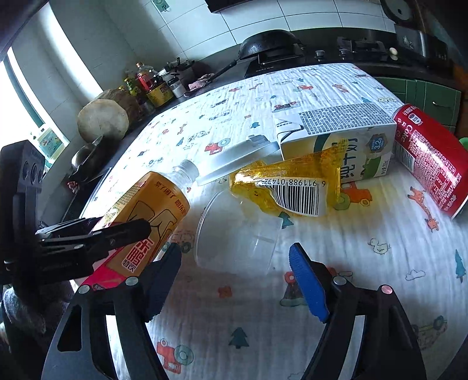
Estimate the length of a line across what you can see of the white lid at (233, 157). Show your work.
Actual size ≈ 7.0 cm
Edges: (199, 172), (272, 141)
Size in pixels = sqrt((272 - 199)^2 + (172 - 141)^2) = 79 px
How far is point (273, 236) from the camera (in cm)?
15.4
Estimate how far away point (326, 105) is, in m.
0.243
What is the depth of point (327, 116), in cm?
12.5
